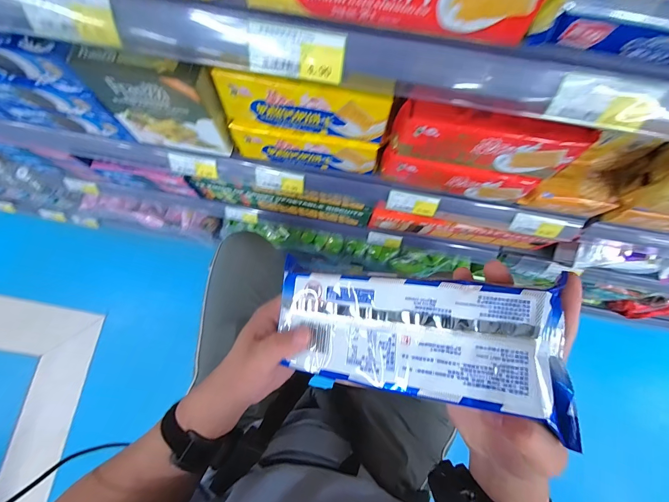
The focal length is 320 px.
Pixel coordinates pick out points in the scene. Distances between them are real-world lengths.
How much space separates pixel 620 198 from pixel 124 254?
1.625 metres

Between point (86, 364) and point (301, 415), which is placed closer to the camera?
point (301, 415)

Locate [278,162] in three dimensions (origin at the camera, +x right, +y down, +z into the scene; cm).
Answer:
(-9.4, -14.8, 52.8)

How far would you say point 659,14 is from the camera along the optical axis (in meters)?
0.227

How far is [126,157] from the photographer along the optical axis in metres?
0.712

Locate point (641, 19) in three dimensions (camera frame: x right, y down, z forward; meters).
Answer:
(0.220, -0.166, 0.228)

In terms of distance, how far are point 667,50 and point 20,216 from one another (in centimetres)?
160.1

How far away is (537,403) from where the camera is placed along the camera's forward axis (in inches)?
8.70

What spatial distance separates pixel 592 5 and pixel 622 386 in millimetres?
1615

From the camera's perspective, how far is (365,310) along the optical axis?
0.271 m

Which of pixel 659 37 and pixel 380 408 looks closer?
pixel 659 37

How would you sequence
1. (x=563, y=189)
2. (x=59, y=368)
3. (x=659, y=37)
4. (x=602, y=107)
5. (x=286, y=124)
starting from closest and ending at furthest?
1. (x=659, y=37)
2. (x=602, y=107)
3. (x=286, y=124)
4. (x=563, y=189)
5. (x=59, y=368)

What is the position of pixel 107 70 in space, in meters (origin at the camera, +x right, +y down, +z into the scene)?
(-0.279, -0.221, 0.388)

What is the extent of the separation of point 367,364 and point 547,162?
35.5 cm

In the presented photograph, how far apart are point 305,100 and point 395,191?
0.214m

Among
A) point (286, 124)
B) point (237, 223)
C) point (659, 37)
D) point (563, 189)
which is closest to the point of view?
point (659, 37)

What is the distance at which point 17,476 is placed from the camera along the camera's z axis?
1.002 m

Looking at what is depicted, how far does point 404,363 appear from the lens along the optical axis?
255 millimetres

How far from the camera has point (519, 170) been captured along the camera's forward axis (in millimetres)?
433

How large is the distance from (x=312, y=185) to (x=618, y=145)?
0.481 metres

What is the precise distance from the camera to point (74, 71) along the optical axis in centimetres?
39.7

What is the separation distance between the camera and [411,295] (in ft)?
0.861
